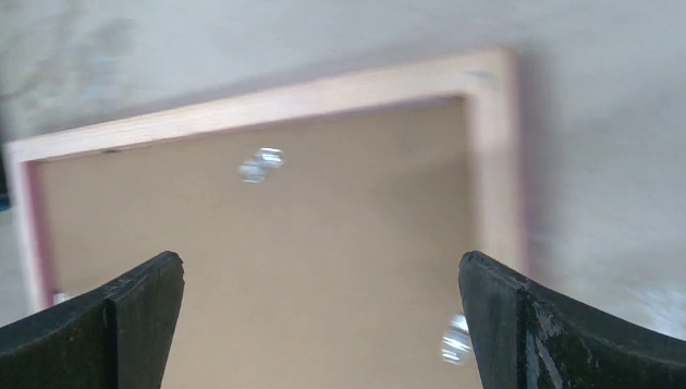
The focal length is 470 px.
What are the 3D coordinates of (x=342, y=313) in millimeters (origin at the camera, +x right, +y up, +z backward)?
(0, -61, -240)

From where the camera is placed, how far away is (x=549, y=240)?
195 mm

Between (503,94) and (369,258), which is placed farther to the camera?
(369,258)

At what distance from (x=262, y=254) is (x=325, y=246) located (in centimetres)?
4.0

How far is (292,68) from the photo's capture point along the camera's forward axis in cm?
24.0

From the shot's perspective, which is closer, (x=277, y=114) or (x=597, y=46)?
(x=597, y=46)

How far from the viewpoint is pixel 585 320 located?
3.55 inches

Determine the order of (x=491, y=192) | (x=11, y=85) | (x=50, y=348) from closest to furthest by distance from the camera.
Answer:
(x=50, y=348)
(x=491, y=192)
(x=11, y=85)

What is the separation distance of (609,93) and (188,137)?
8.35 inches

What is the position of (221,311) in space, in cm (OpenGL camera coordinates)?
(-7.2, -6.9, -27.6)

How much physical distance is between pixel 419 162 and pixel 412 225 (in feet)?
0.09

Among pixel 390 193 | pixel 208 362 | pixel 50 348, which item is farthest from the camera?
pixel 208 362

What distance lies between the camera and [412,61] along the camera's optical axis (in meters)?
0.21

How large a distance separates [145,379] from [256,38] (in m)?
0.18

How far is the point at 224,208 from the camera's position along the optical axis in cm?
26.8

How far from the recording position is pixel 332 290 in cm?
24.2

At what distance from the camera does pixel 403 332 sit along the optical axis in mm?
227

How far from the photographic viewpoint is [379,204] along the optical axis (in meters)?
0.23

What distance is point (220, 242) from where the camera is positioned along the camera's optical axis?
0.891 feet

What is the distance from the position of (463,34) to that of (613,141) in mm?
73

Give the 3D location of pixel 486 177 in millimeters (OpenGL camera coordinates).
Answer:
(61, 7, -204)

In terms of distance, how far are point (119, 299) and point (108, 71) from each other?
0.805 ft

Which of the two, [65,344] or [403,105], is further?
[403,105]
